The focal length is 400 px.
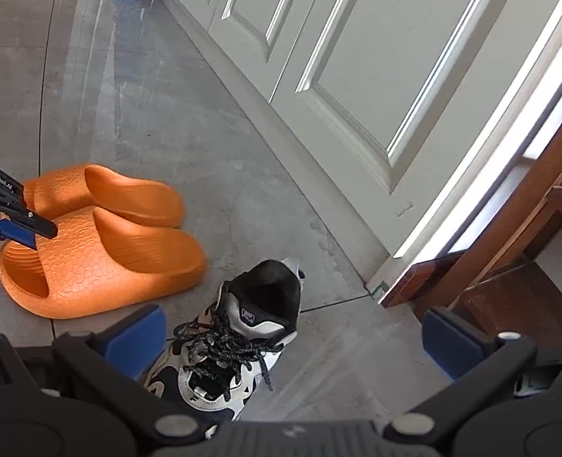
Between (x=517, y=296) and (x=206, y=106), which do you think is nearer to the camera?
(x=517, y=296)

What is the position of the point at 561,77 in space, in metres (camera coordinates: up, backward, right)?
(0.164, -0.336, 0.306)

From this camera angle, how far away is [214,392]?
11.77 inches

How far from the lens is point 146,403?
0.207 ft

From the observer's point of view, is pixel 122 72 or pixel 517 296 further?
pixel 122 72

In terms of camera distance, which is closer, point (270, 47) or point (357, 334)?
point (357, 334)

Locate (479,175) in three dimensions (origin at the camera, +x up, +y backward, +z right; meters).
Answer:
(0.060, -0.417, 0.228)

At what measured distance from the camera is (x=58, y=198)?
1.326 ft

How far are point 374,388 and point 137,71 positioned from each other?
0.80 metres

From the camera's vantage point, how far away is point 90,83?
0.71 meters

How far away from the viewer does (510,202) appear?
0.43 metres

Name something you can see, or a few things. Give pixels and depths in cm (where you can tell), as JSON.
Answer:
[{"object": "grey tiled floor", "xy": [50, 65], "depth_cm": 70.7}, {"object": "white panelled doors", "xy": [357, 28], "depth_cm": 55.0}, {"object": "black-and-white sneaker", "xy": [239, 335]}]

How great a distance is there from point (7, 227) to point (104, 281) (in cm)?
11.5

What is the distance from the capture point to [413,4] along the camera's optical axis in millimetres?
462

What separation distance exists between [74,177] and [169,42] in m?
0.76

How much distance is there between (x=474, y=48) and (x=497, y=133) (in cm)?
10.9

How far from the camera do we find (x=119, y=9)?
1105mm

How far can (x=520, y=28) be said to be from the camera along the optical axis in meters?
0.35
